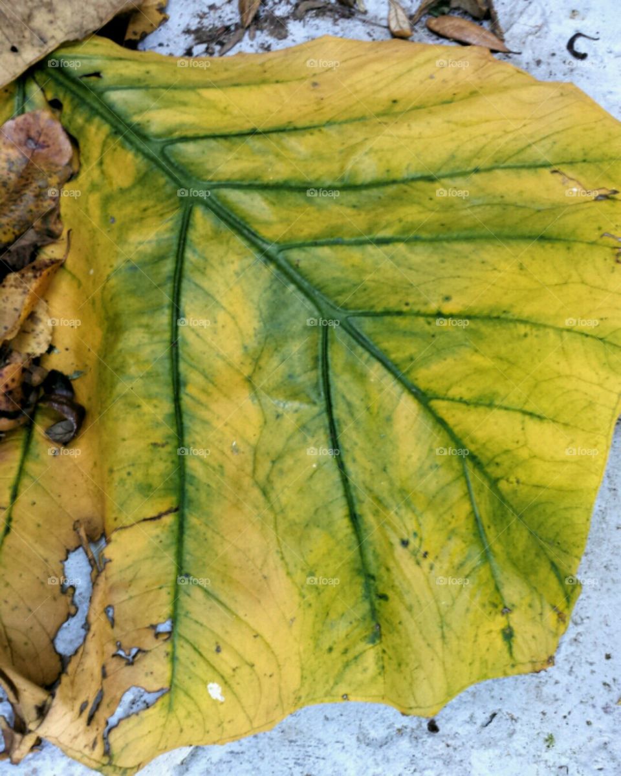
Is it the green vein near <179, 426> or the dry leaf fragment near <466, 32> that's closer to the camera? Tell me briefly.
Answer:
The green vein, it seems.
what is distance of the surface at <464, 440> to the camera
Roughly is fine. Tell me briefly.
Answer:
Looks like 521 mm.
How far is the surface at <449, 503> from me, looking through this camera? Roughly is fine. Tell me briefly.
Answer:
Around 528 mm.
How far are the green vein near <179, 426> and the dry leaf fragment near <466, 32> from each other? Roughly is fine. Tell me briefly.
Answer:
I get 271 mm.
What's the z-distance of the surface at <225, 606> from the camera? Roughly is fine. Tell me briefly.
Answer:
Its depth is about 544 mm.
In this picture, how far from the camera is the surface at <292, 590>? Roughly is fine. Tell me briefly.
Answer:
The camera is 540 mm from the surface at <292, 590>.
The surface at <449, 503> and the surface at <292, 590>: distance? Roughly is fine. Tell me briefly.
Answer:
Somewhere around 85 mm.
